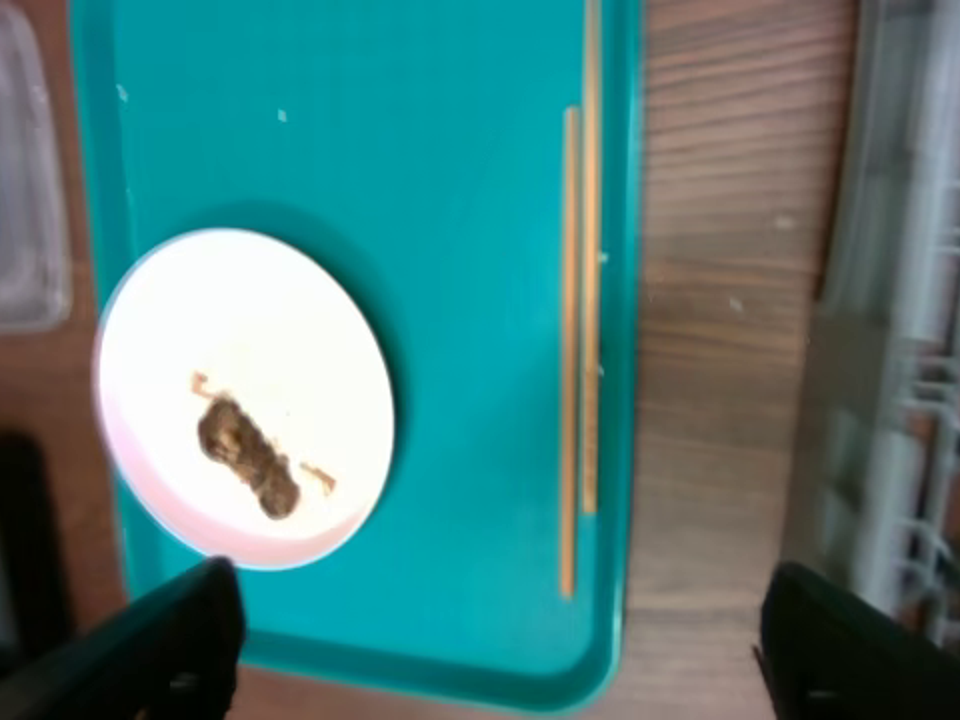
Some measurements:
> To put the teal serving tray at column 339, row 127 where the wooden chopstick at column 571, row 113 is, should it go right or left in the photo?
Right.
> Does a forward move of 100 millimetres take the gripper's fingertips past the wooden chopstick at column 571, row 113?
No.
